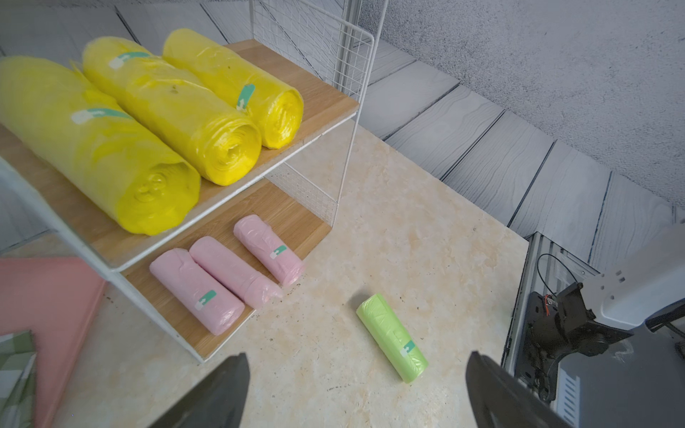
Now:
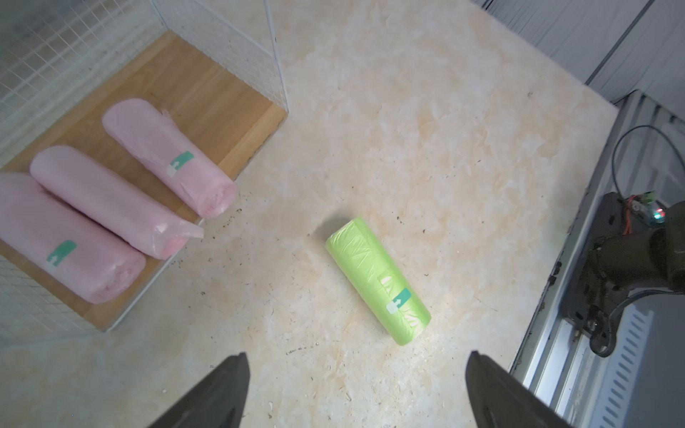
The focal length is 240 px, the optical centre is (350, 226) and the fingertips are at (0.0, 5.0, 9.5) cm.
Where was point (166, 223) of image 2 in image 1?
[269, 284]
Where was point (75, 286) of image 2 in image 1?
[207, 321]
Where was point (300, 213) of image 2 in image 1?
[338, 289]
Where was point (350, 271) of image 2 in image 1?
[374, 328]
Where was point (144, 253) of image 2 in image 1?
[247, 304]
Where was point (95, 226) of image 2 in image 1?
[221, 285]
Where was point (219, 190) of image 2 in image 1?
[297, 269]
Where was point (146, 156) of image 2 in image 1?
[259, 246]
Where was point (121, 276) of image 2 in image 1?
[231, 318]
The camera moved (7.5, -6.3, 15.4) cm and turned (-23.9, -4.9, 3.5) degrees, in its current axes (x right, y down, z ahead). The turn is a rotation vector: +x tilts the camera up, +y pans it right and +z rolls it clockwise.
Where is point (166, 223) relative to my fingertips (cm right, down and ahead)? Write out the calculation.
Match in image 1: (269, 284)
Lens distortion: small
Corrected for the turn = (269, 284) rotated by (23.9, 4.9, -3.5) degrees = (293, 186)
Disparity in x = 293 - 166 = 127 px
Pixels from centre = 293 - 350 = -57 px
Depth = (focal length * move right - pixels from centre * move ahead) / disparity = (240 * 7.5 - (-57) * 15.4) / 127 = (1800 - (-877.8)) / 127 = 2677.8 / 127 = 21.1 cm
Right of the camera = (x - centre x) * depth / focal length = (166 - 350) * 21.1 / 240 = -16.2 cm
Down from the camera = (y - centre y) * depth / focal length = (223 - 226) * 21.1 / 240 = -0.3 cm
From the fingertips = (right, down, depth) - fingertips = (-16.2, -0.3, 21.1) - (0.0, 5.0, 9.5) = (-16.2, -5.3, 11.6) cm
Between the fingers? no
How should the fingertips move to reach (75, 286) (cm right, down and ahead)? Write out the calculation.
Match in image 1: (207, 321)
Lens distortion: small
Corrected for the turn = (207, 321) rotated by (23.9, 4.9, -3.5) degrees = (245, 222)
Disparity in x = 245 - 75 = 170 px
Pixels from centre = 245 - 350 = -105 px
Depth = (focal length * move right - pixels from centre * move ahead) / disparity = (240 * 7.5 - (-105) * 15.4) / 170 = (1800 - (-1617)) / 170 = 3417 / 170 = 20.1 cm
Right of the camera: about -23.2 cm
Down from the camera: about 4.6 cm
From the fingertips = (right, down, depth) - fingertips = (-23.2, 4.6, 20.1) - (0.0, 5.0, 9.5) = (-23.2, -0.4, 10.6) cm
Between the fingers? no
